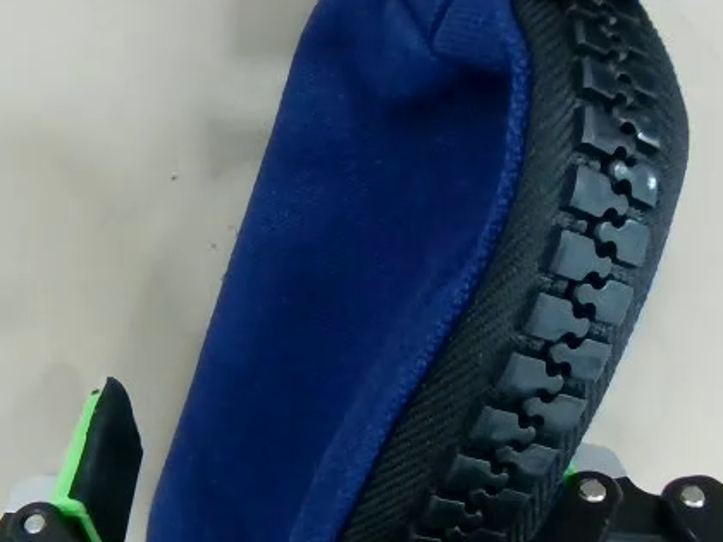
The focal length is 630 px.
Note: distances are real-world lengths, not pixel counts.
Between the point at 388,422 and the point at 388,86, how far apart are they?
0.058m

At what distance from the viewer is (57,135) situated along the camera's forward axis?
15.3 centimetres

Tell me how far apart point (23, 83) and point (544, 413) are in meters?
0.152

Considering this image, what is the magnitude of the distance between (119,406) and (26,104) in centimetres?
8.7

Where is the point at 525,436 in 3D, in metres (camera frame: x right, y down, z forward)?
(0.020, 0.020, 0.074)

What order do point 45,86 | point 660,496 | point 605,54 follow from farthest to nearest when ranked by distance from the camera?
point 45,86 → point 660,496 → point 605,54

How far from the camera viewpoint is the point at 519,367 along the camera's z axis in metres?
0.072

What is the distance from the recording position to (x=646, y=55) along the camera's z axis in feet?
0.236

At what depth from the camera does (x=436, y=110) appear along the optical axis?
0.095 meters

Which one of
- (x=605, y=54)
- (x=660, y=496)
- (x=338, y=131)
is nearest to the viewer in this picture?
(x=605, y=54)

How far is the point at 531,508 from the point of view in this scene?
0.253ft

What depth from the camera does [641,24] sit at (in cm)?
7.4

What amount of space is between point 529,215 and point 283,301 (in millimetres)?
66

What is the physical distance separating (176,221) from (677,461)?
16.0cm

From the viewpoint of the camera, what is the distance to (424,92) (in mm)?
97

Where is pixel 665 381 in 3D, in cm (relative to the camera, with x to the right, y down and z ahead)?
(8.5, 3.1, 16.0)

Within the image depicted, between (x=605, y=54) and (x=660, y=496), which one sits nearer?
(x=605, y=54)

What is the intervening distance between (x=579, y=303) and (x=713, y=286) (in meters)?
0.104

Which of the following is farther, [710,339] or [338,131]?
[710,339]

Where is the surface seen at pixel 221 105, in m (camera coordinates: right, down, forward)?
(-0.035, -0.041, 0.149)

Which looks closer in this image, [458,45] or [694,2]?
[458,45]

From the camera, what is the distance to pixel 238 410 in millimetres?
133

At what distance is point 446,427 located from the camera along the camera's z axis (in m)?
0.073
